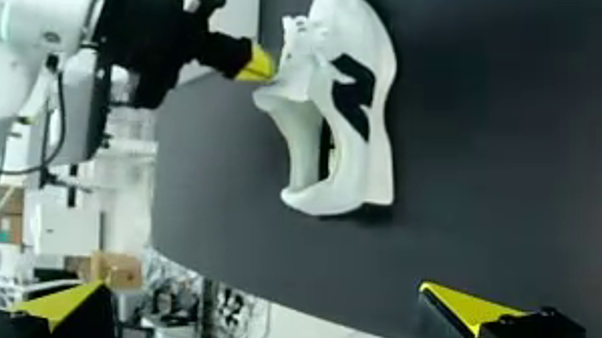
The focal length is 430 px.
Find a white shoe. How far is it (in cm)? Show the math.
Pixel: (337, 67)
Opposite edges: (256, 99), (385, 101)
Apparent span = sqrt((385 - 256)^2 + (101 - 99)^2) = 129 px
Physical span ≈ 14.9 cm
Depth = focal length * physical span / apparent span = 430 * 14.9 / 129 = 49.7 cm
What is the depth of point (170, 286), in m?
2.281
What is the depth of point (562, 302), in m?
0.294
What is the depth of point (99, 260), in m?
2.985
